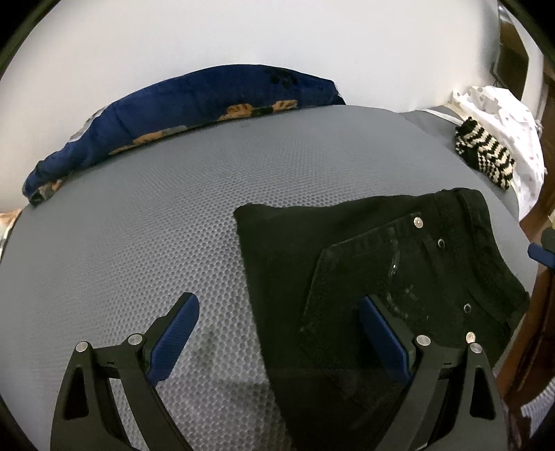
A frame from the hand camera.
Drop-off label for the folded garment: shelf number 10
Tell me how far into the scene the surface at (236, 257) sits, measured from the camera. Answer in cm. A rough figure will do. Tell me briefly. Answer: I'd say 19cm.
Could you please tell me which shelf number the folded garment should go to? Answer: The folded garment should go to shelf number 10.
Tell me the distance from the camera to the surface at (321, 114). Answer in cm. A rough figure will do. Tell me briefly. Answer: Close to 42cm.
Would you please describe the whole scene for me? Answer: A dark garment with light-coloured buttons lies on a broad grey textured surface, with blue-padded gripper fingers close by. A navy cloth with orange-brown patterning lies along the far edge. White fabric and a black-and-cream patterned item can be seen towards the right.
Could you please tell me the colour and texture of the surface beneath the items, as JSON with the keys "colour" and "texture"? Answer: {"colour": "grey", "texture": "finely patterned fabric"}
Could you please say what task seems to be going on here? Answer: A gripper seems to be handling or folding a piece of clothing.
